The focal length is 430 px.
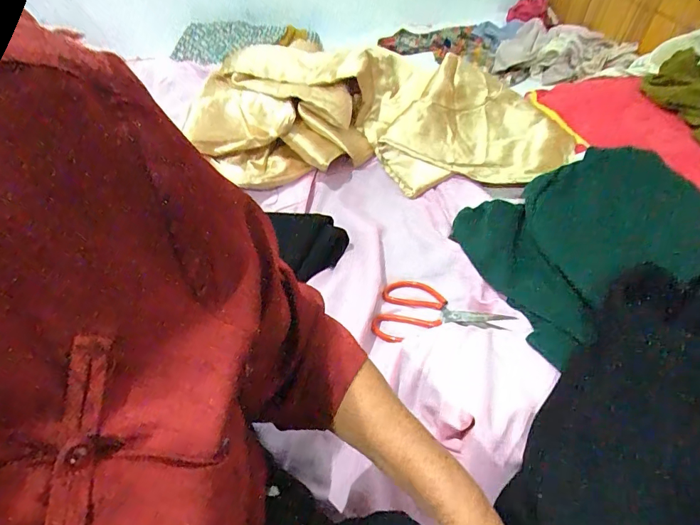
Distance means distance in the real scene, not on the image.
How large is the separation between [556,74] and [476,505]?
111.8cm

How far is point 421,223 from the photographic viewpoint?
0.757m

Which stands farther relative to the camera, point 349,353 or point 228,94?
point 228,94

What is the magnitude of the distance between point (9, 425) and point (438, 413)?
1.361ft

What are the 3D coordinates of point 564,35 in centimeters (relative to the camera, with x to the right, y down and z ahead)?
(46.8, -49.4, 92.8)

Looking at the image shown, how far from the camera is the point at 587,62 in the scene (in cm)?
103.4

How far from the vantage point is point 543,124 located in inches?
31.46

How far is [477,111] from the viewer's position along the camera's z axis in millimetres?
822

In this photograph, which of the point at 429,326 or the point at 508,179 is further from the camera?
the point at 508,179

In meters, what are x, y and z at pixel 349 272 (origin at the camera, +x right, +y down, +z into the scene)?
(-0.001, 0.015, 0.685)

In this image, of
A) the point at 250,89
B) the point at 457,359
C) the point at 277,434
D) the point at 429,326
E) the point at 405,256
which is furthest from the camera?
the point at 250,89

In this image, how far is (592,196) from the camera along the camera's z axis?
0.618 metres

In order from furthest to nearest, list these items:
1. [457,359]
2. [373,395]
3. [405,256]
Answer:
[405,256] > [457,359] > [373,395]

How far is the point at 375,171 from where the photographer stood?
0.850m

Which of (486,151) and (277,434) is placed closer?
(277,434)

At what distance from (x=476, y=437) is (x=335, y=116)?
0.574 m

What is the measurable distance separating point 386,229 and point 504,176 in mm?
255

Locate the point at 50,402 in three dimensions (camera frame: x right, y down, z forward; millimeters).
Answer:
(-119, 55, 169)

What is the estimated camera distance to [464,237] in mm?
728

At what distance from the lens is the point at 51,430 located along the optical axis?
167 mm

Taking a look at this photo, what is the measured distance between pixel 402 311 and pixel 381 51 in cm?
50.8

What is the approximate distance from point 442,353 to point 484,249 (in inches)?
9.21

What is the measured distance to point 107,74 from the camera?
0.189m
